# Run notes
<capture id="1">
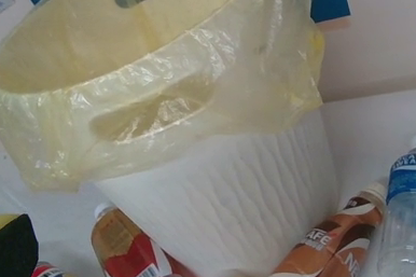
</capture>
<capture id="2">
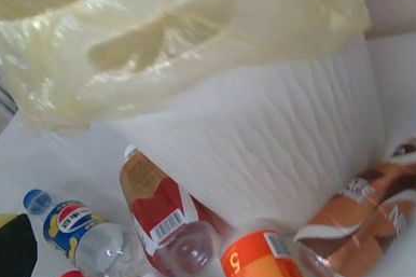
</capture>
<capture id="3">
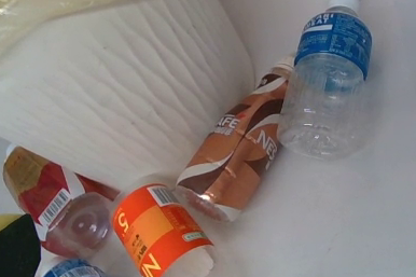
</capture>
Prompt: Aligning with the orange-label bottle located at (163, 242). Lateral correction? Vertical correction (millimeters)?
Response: left 58, down 178

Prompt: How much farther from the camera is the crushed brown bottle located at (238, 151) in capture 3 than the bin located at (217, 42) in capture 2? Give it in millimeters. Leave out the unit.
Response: 115

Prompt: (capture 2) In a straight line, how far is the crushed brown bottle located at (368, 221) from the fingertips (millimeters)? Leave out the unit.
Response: 261

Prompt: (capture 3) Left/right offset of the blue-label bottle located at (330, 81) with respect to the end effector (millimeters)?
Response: right 74

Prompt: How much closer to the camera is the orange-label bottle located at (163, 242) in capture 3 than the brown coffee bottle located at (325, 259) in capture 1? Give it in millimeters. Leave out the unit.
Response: 52

